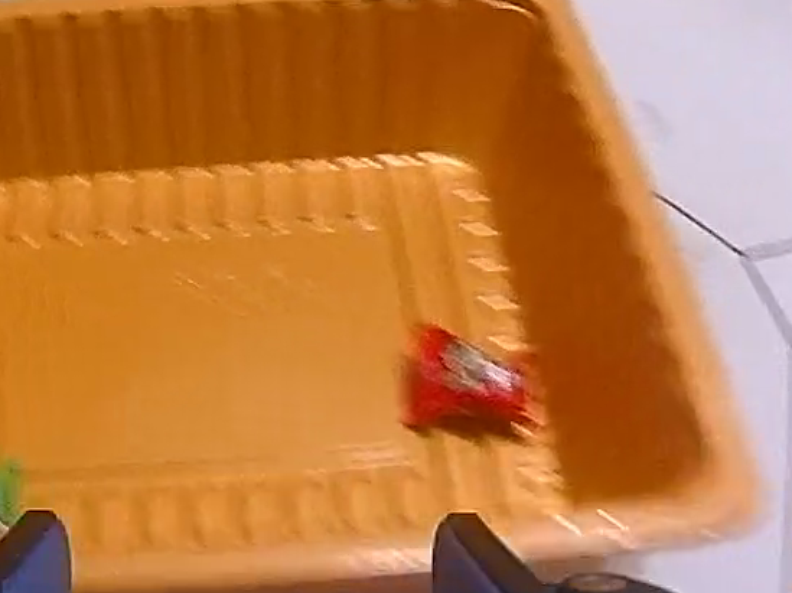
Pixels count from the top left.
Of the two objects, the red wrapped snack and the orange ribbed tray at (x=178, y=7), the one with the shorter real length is the red wrapped snack.
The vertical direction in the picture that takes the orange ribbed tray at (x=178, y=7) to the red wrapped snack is down.
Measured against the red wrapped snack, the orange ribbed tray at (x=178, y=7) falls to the left in the image.
